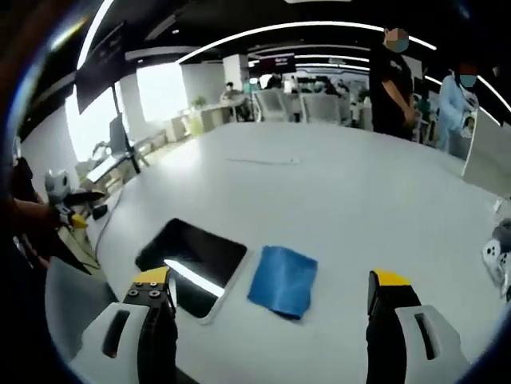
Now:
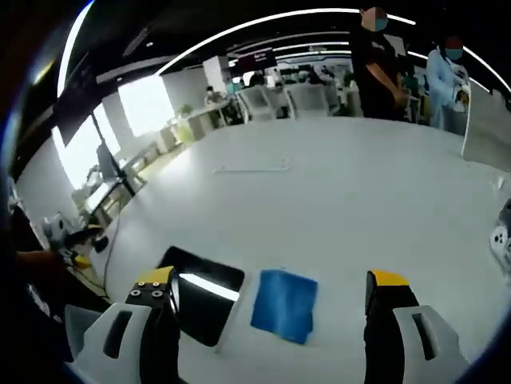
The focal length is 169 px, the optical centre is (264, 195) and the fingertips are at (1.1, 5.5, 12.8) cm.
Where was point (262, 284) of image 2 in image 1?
[263, 259]
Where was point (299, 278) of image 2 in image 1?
[301, 255]
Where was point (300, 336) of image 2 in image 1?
[297, 310]
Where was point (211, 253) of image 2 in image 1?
[214, 228]
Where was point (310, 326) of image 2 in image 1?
[308, 302]
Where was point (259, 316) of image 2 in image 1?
[256, 290]
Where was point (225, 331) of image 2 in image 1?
[220, 302]
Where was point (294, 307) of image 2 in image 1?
[293, 282]
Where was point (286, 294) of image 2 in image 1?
[286, 269]
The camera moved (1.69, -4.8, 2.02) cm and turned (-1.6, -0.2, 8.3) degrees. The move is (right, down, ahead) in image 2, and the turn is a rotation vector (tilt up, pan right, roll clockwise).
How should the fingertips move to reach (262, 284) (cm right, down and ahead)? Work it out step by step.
Same point in image 1: (263, 259)
Lens distortion: too large to triangulate
Estimated depth ≈ 25.1 cm
Right of the camera ≈ -0.3 cm
Down from the camera ≈ 14.6 cm
Offset = (right, down, depth) - fingertips = (-0.3, 14.6, 25.1) - (1.1, 5.5, 12.8) = (-1.4, 9.1, 12.3) cm
Between the fingers? no
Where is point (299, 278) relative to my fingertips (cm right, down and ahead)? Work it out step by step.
Same point in image 1: (301, 255)
Lens distortion: too large to triangulate
Estimated depth ≈ 23.8 cm
Right of the camera ≈ 5.6 cm
Down from the camera ≈ 12.9 cm
Offset = (right, down, depth) - fingertips = (5.6, 12.9, 23.8) - (1.1, 5.5, 12.8) = (4.5, 7.4, 11.0) cm
Between the fingers? no
